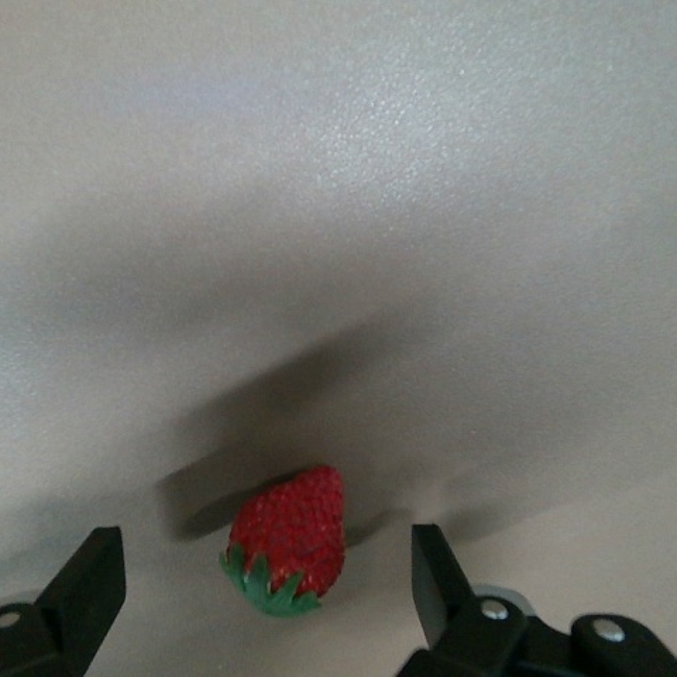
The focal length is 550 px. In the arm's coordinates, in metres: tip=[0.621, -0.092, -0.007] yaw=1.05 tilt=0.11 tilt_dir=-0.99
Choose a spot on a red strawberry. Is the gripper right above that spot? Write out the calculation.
Red strawberry: pixel (282, 557)
Where the gripper would land: (268, 539)
Gap right in the picture ≈ 0.007 m
Gap up in the picture ≈ 0.011 m, ignoring height (the point only appears below the landing spot because of the viewpoint)
Picture right, in the arm's axes = (cos(yaw), sin(yaw)) = (cos(1.05), sin(1.05)) = (0.498, 0.867)
Picture up, in the arm's axes = (-sin(yaw), cos(yaw)) = (-0.867, 0.498)
Move = gap right · picture right + gap up · picture up = 0.007 · (0.498, 0.867) + 0.011 · (-0.867, 0.498) = (-0.006, 0.012) m
Target = tip + move = (0.621, -0.092) + (-0.006, 0.012) = (0.615, -0.080) m
Length of the move = √((-0.006)² + 0.012²) = 0.013 m
Lined up (within 0.02 m)? 0.013 < 0.02, so yes
